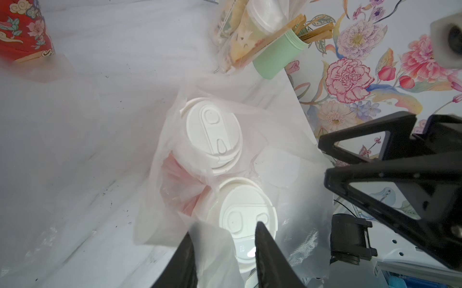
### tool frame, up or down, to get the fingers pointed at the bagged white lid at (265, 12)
Up.

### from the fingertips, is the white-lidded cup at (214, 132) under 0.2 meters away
Yes.

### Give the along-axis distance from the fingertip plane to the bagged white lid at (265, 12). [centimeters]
33.6 centimeters.

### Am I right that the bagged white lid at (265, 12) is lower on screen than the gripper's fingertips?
No.

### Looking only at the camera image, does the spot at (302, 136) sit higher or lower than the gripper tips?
Higher.

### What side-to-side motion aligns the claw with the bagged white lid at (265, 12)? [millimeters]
Right by 74 millimeters.

